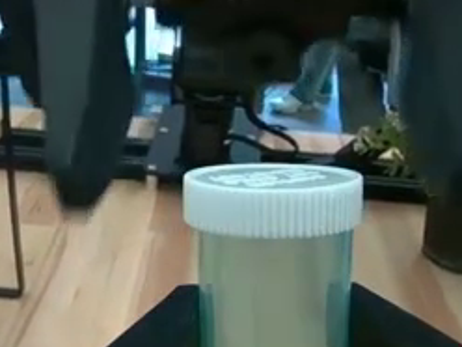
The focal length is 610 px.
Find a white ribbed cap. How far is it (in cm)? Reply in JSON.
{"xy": [248, 200], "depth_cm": 8.2}
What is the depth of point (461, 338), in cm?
47.4
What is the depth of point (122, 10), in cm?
12.3
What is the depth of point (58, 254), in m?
0.531
